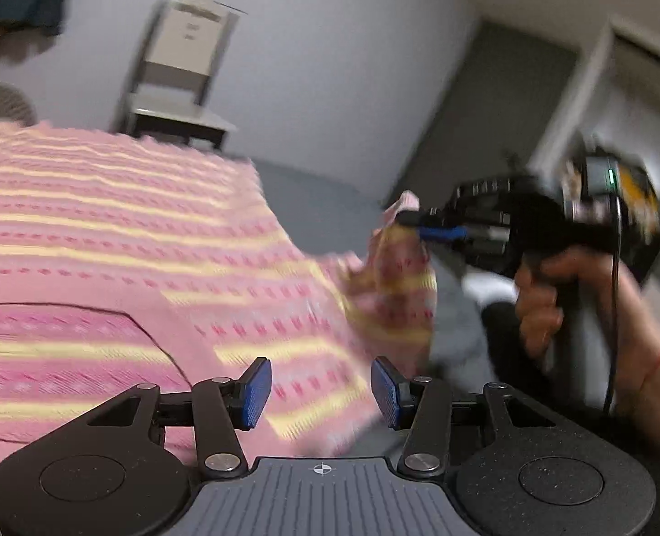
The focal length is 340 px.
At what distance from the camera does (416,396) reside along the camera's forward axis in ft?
0.32

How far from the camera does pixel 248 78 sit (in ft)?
4.96

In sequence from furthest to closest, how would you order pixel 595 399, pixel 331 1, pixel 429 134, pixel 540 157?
1. pixel 429 134
2. pixel 540 157
3. pixel 331 1
4. pixel 595 399

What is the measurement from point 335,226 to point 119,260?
374 mm

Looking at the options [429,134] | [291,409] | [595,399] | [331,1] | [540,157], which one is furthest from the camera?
[429,134]

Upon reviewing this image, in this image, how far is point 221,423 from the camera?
74 mm

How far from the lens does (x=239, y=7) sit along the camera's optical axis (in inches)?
48.61

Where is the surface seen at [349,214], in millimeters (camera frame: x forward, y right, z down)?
(657, 37, -104)

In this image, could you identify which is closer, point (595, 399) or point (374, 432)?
point (595, 399)

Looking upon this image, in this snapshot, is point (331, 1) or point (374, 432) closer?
point (374, 432)

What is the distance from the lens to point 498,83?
2.00m

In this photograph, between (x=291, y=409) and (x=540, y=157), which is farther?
(x=540, y=157)

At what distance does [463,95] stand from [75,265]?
2669 mm

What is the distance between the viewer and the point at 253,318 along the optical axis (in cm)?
27.0

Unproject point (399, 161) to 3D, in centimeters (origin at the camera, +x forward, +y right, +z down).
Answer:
(252.3, 53.5, -82.5)

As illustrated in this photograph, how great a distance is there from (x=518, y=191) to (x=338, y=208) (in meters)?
0.48

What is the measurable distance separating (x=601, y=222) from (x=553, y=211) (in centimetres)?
3.5

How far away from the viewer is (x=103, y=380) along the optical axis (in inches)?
6.33

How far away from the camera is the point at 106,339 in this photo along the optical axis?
183mm

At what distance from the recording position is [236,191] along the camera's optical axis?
446mm

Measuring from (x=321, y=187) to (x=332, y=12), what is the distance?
4.745 feet

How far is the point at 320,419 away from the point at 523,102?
2.48m

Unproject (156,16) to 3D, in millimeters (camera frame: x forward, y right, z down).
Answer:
(1010, -717, -1069)
